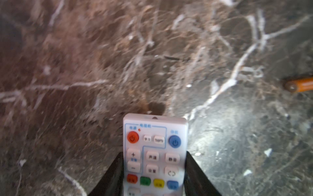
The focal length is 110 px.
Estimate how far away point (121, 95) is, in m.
0.11
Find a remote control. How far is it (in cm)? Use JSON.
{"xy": [154, 144], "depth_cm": 8.0}
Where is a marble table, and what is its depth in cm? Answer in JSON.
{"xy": [85, 67], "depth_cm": 11.0}
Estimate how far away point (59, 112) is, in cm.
11.5
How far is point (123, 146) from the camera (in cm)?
8.5
